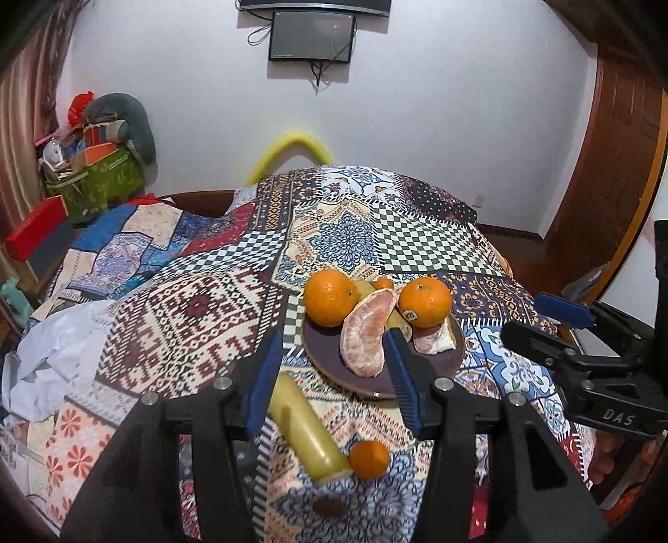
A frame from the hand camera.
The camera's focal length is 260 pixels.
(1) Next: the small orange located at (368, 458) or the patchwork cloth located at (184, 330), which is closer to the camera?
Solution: Out of the small orange located at (368, 458) and the patchwork cloth located at (184, 330), closest to the camera is the small orange.
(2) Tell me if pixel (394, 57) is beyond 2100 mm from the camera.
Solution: no
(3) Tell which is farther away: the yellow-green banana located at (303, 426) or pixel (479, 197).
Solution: Between pixel (479, 197) and the yellow-green banana located at (303, 426), the one that lies farther from the camera is pixel (479, 197).
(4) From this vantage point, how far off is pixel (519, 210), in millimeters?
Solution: Seen from the camera, pixel (519, 210) lies at a depth of 1634 mm.
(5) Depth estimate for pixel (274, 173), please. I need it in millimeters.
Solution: Seen from the camera, pixel (274, 173) lies at a depth of 1335 mm.
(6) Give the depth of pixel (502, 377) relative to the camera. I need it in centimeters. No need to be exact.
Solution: Pixel (502, 377) has a depth from the camera of 24 cm.
